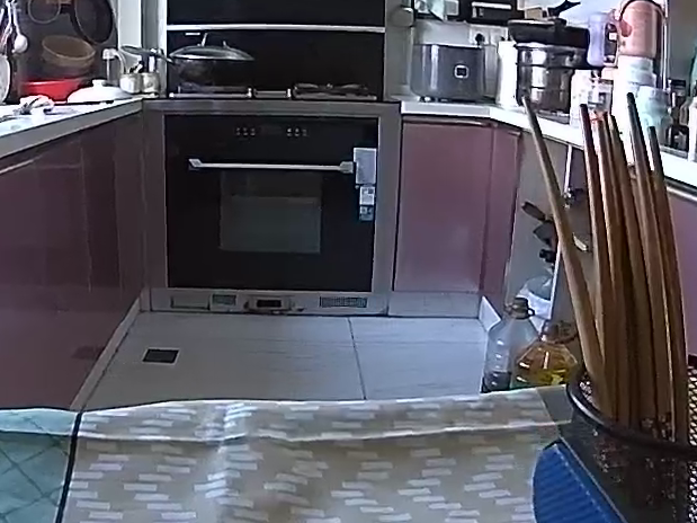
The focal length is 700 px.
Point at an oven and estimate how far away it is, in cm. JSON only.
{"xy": [271, 200], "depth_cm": 242.8}
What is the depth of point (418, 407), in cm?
37.8
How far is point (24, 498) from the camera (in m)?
0.308
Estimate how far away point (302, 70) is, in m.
2.650
